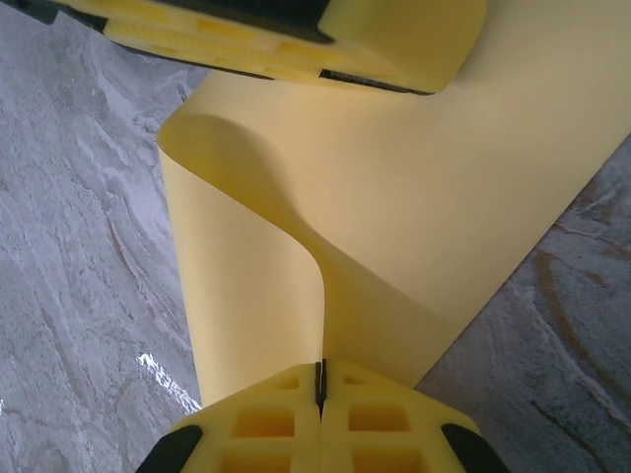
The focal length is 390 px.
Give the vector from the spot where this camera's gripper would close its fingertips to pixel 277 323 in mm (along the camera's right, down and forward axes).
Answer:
(-11, -12, 9)

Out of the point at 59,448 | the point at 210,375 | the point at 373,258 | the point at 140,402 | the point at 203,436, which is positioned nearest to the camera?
the point at 203,436

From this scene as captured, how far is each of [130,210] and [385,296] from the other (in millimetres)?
94

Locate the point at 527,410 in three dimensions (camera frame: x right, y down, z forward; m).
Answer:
(0.042, 0.035, 0.076)

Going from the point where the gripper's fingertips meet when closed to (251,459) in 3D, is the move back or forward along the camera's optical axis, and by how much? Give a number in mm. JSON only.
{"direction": "back", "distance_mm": 35}

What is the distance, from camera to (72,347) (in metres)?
0.152

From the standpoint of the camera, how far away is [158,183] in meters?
0.126

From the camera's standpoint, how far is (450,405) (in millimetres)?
83

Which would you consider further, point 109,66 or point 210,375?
point 109,66

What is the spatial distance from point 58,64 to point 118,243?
0.080m

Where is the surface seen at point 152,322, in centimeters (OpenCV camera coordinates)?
(-5.5, 2.9, 12.9)

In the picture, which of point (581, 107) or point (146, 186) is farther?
point (146, 186)

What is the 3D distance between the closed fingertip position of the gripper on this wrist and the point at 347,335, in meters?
0.013

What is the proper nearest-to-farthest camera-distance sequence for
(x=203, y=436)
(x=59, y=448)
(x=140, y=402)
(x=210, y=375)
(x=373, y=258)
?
(x=203, y=436) → (x=373, y=258) → (x=210, y=375) → (x=140, y=402) → (x=59, y=448)

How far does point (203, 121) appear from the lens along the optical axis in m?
0.112

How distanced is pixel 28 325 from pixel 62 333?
0.027 metres

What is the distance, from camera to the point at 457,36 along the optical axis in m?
0.063

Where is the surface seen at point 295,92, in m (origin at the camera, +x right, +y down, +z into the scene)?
(-0.006, -0.037, 0.098)

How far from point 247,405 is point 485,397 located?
0.160 ft

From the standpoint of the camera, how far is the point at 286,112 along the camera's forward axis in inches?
3.92

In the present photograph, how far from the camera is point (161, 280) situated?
0.126m

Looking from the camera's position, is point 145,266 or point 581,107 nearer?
point 581,107

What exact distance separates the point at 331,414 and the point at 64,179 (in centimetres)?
14.4

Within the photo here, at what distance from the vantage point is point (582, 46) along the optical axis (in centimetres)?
7.1

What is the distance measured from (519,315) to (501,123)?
1.52 inches

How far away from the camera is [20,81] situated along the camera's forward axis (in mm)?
167

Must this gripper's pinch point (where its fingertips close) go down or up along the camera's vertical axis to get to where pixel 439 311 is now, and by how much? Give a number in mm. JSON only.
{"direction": "up", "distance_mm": 19}
